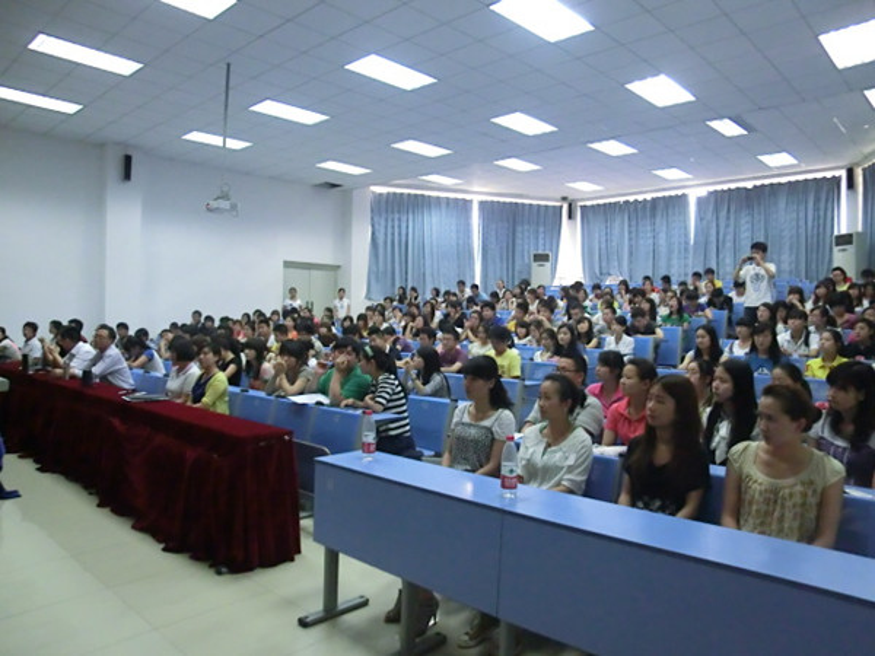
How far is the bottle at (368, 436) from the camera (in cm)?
281.0
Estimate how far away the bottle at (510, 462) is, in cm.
222.0
